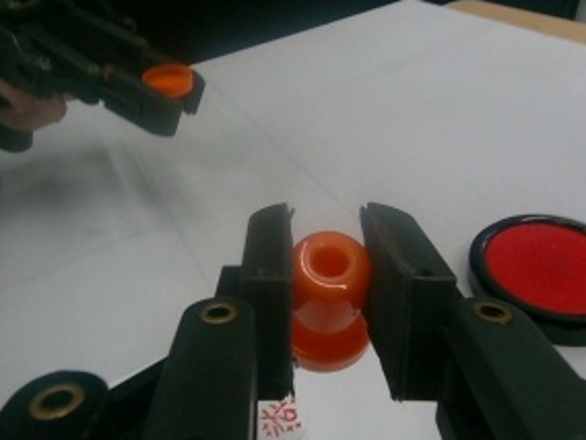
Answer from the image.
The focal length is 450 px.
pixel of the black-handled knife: Not in this picture
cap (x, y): 168,75
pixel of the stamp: 329,300
